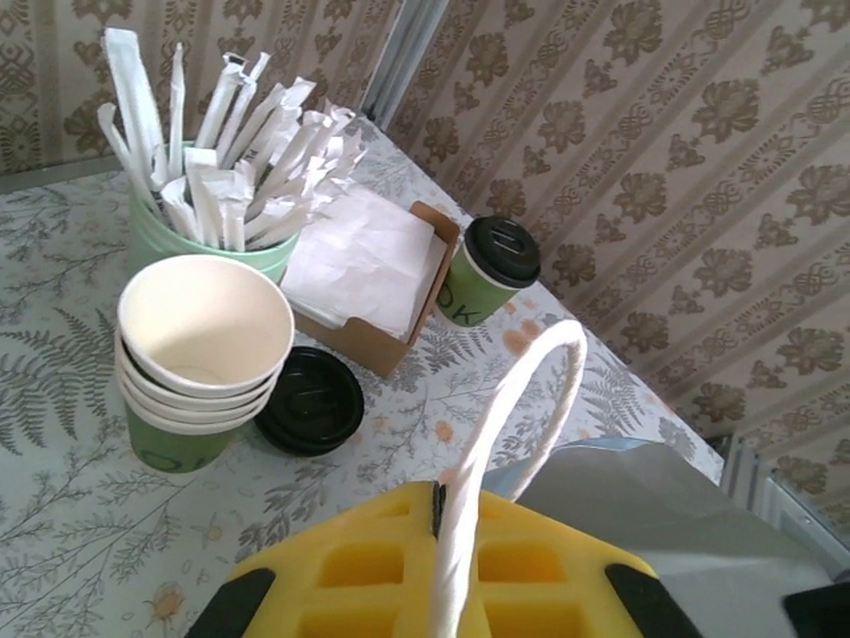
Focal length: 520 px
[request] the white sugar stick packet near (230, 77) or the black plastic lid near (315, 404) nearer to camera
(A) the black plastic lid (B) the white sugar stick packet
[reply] B
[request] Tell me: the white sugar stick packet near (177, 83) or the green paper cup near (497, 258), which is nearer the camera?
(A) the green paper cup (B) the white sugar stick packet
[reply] B
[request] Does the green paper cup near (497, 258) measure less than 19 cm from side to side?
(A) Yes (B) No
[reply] A
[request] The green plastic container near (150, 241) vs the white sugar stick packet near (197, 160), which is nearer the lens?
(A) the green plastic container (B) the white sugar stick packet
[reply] B
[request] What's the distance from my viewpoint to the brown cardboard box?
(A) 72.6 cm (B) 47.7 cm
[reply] B
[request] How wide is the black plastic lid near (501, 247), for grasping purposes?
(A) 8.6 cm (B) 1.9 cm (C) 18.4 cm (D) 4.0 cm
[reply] A
